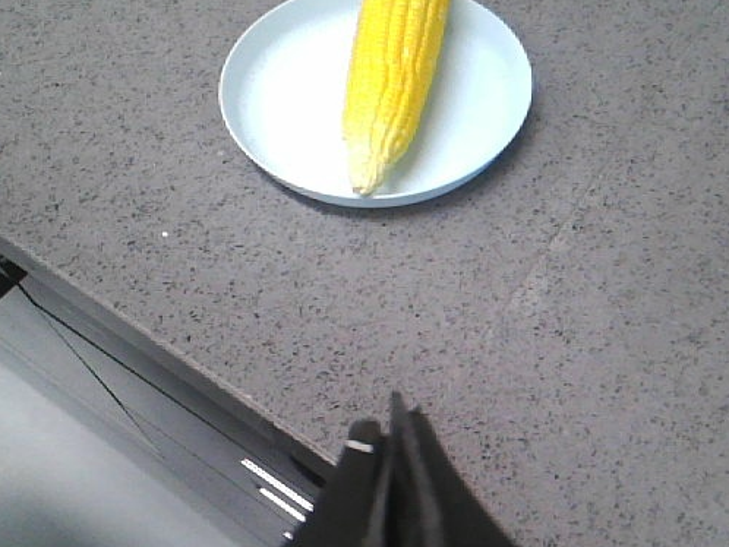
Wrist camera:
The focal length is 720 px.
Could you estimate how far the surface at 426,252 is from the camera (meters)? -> 0.383 m.
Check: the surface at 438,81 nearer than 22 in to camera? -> Yes.
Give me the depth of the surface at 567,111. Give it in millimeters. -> 434 mm.
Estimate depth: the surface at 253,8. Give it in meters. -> 0.502 m.
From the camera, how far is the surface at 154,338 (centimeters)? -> 36.3 cm.
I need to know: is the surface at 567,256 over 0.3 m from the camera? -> Yes.
